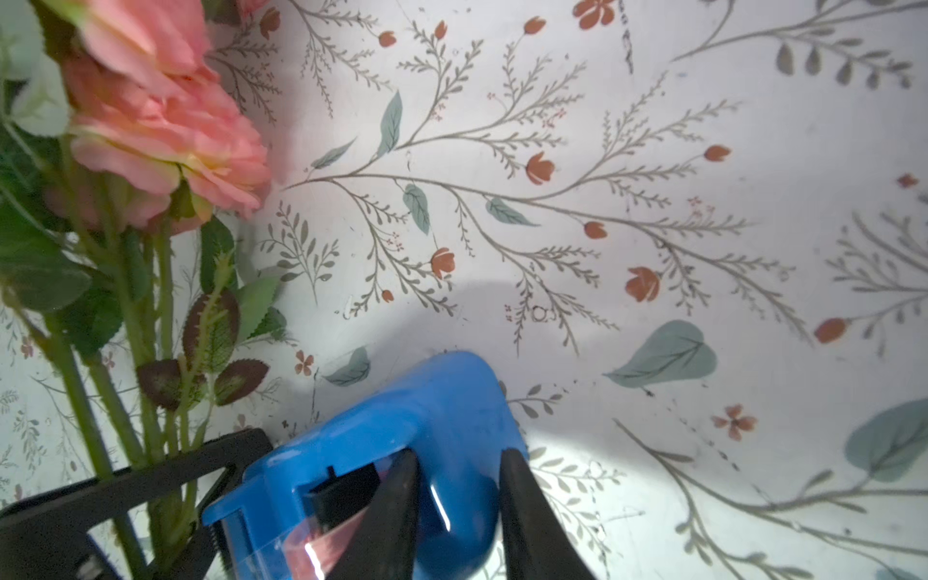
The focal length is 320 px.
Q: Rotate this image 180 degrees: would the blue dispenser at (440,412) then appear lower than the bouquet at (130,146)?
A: no
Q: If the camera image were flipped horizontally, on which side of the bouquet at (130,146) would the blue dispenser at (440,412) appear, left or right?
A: left
